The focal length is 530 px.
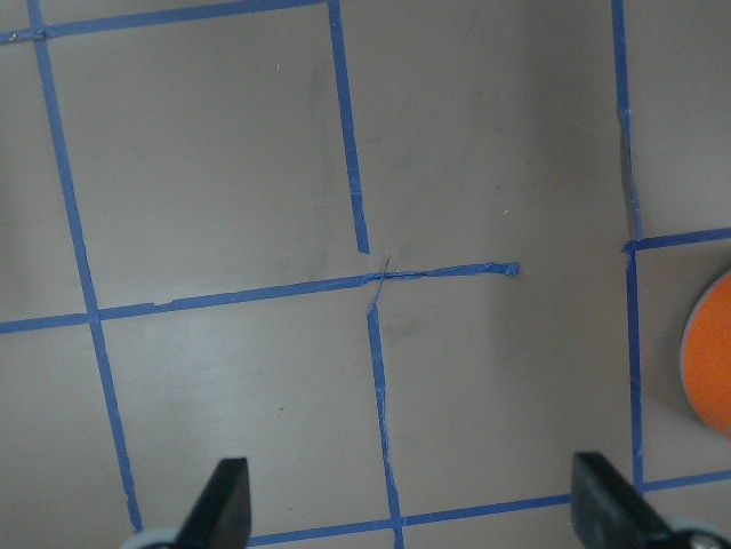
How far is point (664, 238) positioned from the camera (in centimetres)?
47.4

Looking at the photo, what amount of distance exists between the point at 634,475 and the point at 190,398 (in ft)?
1.401

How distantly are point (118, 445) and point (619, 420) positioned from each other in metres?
0.468

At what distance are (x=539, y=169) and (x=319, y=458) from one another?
32.8cm

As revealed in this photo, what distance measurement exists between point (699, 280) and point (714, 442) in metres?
0.160

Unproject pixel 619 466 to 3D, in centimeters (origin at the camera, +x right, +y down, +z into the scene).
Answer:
(24.2, 18.2, 50.7)

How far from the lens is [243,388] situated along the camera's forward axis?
0.483 metres

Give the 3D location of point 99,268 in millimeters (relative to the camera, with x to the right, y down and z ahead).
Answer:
(-233, -7, 462)

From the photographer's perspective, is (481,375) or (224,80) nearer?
(224,80)

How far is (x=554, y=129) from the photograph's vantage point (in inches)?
17.93

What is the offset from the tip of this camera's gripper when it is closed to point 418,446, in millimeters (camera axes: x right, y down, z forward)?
(36, 102, 337)

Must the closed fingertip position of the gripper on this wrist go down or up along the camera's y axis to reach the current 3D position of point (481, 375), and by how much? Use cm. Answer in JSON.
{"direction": "down", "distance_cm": 3.3}

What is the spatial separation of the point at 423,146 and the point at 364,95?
0.214 feet

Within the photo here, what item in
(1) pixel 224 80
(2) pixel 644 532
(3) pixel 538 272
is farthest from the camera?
(3) pixel 538 272

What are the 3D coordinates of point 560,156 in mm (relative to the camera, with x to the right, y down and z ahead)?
(167, -104, 459)

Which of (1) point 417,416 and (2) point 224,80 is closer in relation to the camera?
(2) point 224,80

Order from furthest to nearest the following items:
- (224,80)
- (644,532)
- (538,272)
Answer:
1. (538,272)
2. (224,80)
3. (644,532)

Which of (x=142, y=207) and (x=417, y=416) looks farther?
(x=417, y=416)

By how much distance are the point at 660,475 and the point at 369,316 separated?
32.4 cm

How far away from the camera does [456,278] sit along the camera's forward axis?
0.473 meters

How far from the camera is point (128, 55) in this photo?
0.435 metres

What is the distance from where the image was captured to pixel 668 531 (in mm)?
110

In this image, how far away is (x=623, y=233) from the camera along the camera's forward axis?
1.548 ft

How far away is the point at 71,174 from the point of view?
44.8cm

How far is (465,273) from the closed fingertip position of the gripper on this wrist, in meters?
0.327

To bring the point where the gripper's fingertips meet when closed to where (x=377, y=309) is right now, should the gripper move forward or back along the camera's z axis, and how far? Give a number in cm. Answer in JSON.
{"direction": "forward", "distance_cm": 31.5}

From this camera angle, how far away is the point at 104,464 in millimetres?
490
